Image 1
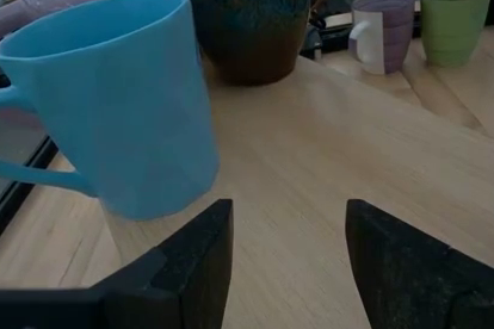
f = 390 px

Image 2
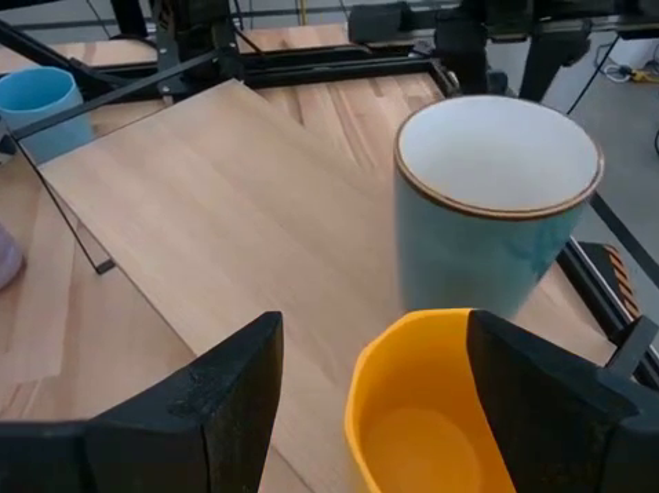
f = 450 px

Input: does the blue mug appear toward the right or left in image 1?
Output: left
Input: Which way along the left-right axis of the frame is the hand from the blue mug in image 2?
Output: left
